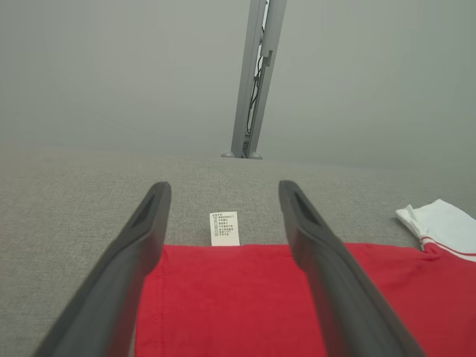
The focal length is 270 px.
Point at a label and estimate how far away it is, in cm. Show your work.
Position in the image: (224, 228)
Edge pixels: (223, 212), (225, 246)
Apparent size = √((225 - 223)² + (246 - 212)²) = 34 px
Actual size ≈ 2.9 cm
Distance = focal length · actual size / apparent size = 270 · 2.9 / 34 = 23.0 cm
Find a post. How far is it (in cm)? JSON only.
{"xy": [257, 69], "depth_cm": 63.6}
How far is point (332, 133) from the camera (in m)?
0.72
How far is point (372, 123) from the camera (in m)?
0.71
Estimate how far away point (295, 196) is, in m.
0.10
